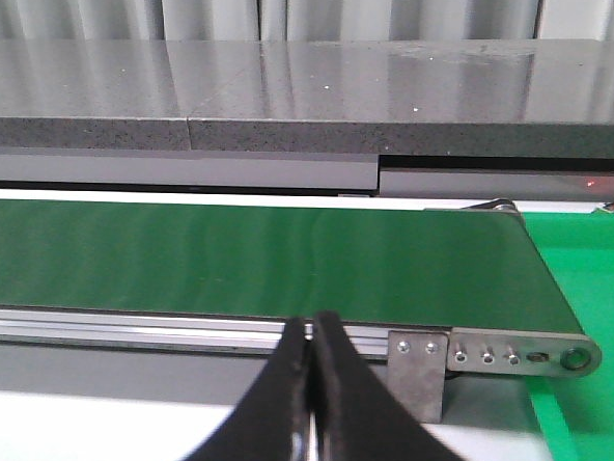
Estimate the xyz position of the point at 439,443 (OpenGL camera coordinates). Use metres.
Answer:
(0.017, -0.028, -0.068)

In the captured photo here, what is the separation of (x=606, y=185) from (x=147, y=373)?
0.52m

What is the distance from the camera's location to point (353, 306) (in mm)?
313

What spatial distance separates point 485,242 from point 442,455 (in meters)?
0.33

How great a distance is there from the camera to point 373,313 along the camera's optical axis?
306 millimetres

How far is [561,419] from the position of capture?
0.932 feet

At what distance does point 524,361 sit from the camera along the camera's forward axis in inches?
11.35

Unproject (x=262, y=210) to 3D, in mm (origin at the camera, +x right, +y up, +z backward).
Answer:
(-37, 17, -428)

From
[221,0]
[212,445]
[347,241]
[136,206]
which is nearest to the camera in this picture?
[212,445]

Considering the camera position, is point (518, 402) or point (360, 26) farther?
point (360, 26)

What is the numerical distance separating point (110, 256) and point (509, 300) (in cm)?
27.1

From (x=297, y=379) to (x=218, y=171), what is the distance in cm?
55.0

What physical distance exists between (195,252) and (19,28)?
121.6cm

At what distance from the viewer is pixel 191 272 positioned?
34.9 centimetres

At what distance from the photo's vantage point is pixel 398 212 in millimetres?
420

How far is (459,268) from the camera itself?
1.137 ft

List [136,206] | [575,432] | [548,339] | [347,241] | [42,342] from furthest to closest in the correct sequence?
1. [136,206]
2. [347,241]
3. [42,342]
4. [575,432]
5. [548,339]

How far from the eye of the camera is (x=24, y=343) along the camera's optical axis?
14.23 inches

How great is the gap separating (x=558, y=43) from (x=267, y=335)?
38.94 inches

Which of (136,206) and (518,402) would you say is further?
(136,206)

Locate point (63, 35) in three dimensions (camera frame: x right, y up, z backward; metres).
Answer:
(-0.595, 0.476, -1.247)

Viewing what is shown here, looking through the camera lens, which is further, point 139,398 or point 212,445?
point 139,398

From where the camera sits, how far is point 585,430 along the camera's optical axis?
1.020 ft
